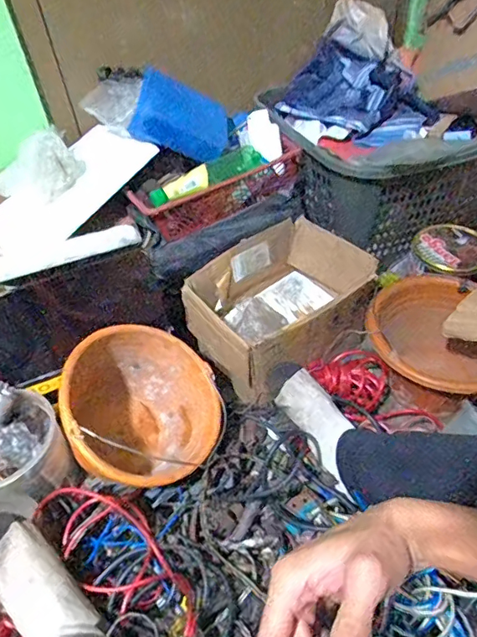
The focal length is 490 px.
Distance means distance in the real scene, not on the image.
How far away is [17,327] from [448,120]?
0.947 meters

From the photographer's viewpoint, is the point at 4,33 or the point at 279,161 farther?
the point at 279,161

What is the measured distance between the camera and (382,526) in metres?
0.319

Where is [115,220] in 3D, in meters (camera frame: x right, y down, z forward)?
(-0.226, -0.181, 0.906)

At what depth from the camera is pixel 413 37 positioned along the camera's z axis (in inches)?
49.25

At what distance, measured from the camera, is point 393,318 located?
0.941m

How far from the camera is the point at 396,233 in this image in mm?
998

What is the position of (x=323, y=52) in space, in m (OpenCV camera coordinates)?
(0.189, -0.592, 1.097)

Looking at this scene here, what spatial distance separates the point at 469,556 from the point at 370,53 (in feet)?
3.423

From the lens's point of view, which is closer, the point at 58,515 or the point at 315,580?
the point at 315,580

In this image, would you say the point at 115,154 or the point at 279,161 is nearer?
the point at 115,154

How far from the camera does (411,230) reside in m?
1.003

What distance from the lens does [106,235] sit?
0.699m

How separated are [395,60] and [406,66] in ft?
0.102

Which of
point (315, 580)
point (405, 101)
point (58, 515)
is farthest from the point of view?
point (405, 101)

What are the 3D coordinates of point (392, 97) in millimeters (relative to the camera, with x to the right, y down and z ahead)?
(326, -468, 1044)

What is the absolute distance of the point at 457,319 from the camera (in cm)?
81.1

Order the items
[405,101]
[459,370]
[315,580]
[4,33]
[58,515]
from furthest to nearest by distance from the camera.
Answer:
[405,101] > [459,370] > [4,33] > [58,515] > [315,580]

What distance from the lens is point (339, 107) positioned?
111.3 cm

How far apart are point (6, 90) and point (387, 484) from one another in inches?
35.32

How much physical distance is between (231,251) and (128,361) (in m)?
0.275

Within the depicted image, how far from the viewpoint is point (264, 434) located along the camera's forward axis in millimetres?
884

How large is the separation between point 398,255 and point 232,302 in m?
0.364
